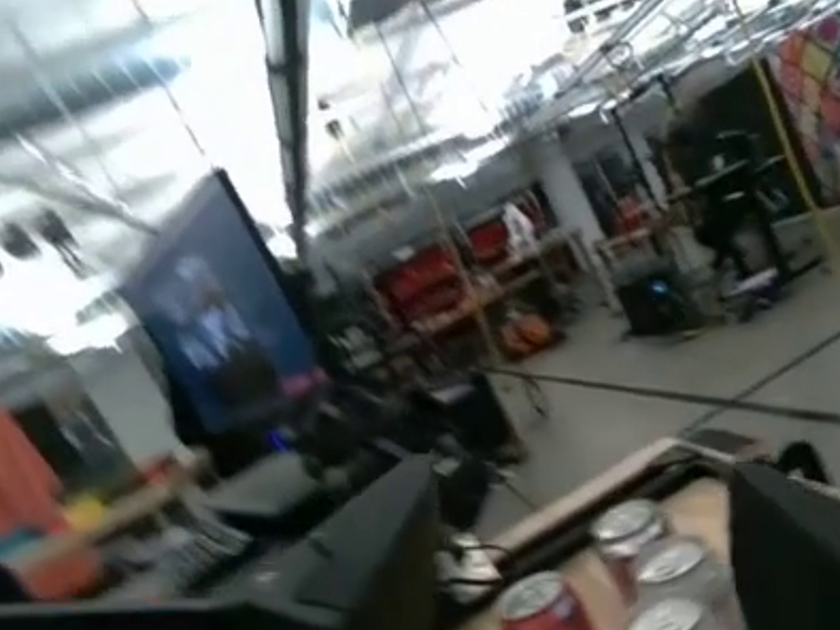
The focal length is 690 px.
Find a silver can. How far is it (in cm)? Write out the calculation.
Pixel: (630, 526)
Opposite edges: (606, 564), (669, 528)
Size in pixels = sqrt((669 - 606)^2 + (564 - 528)^2) = 73 px
Actual size ≈ 5.8 cm
Depth = focal length * actual size / size in pixels = 690 * 5.8 / 73 = 54.8 cm
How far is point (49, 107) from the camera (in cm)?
372.8
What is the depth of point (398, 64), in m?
5.110
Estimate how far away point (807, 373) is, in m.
3.314
